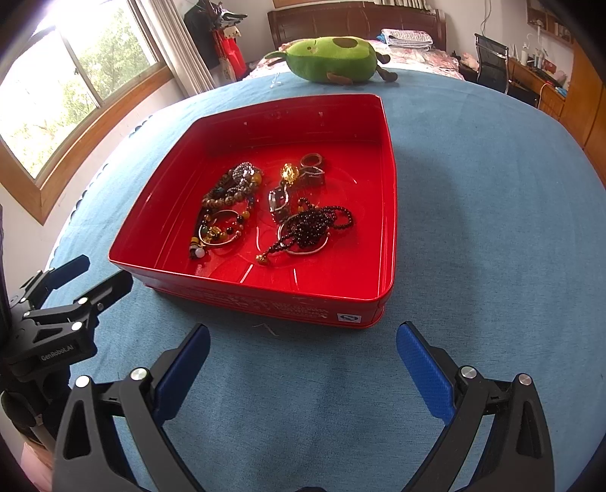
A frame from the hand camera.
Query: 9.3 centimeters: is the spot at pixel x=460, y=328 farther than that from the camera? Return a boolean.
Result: True
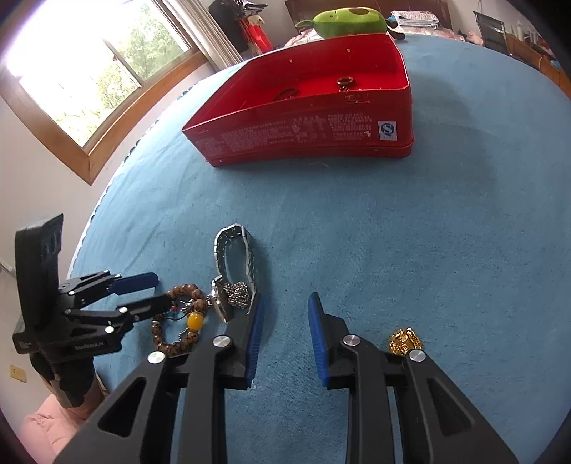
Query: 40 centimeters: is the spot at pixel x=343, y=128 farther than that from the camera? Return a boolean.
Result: False
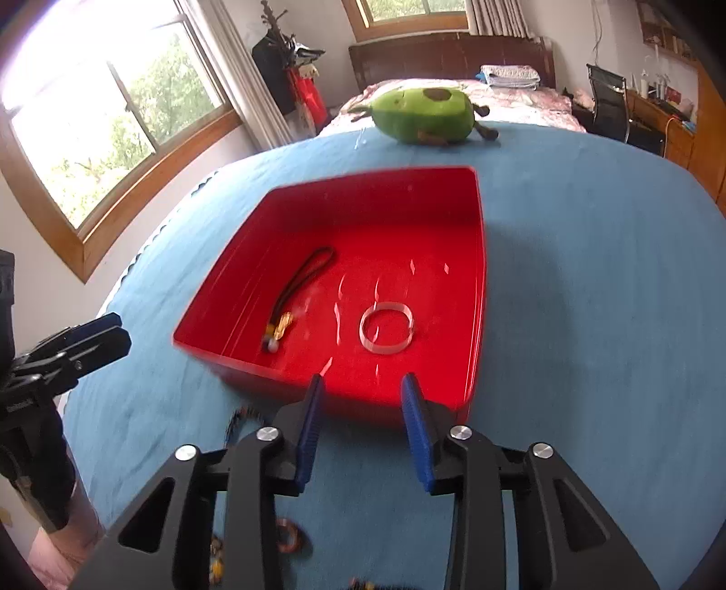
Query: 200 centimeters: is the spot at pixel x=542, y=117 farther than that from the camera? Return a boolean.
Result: False
